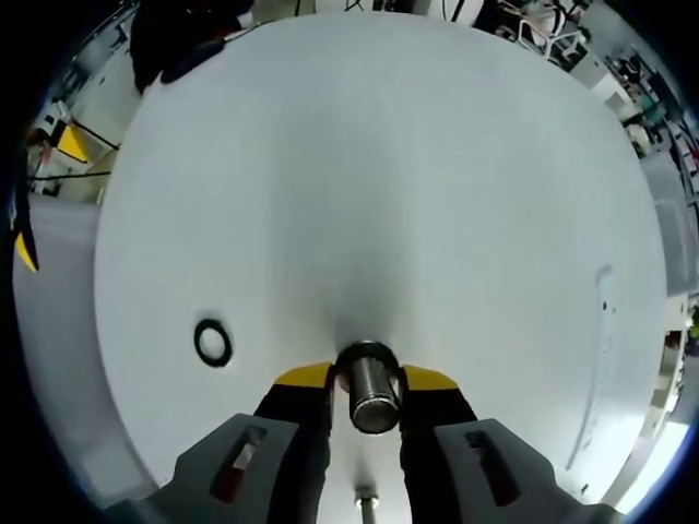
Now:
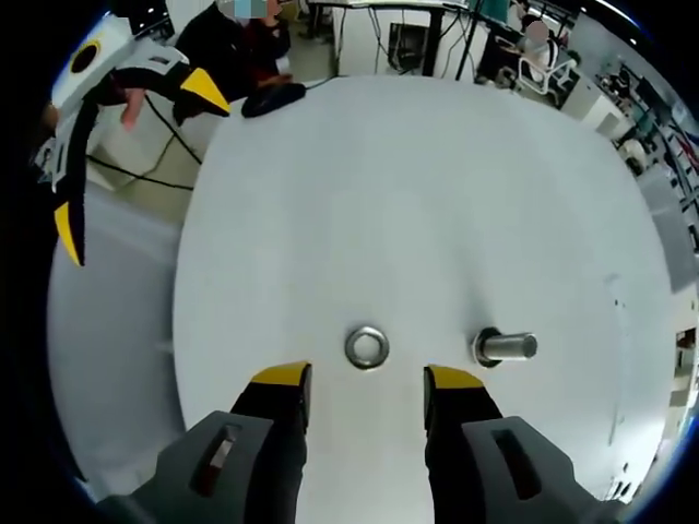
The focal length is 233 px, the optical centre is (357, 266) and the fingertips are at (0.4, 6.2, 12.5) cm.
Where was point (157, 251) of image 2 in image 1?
[84, 238]
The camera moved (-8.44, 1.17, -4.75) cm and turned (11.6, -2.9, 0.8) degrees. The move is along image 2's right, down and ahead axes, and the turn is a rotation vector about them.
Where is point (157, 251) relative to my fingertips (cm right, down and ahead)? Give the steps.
Match in image 1: (84, 238)
Lens distortion: too large to triangulate
Depth ≈ 20.2 cm
Right of the camera ≈ -24.0 cm
Down from the camera ≈ -1.8 cm
From the fingertips = (right, down, depth) − fingertips = (-24.0, -1.8, 20.2) − (0.4, 6.2, 12.5) = (-24.4, -8.0, 7.7) cm
Is that point where the fingertips would close? no
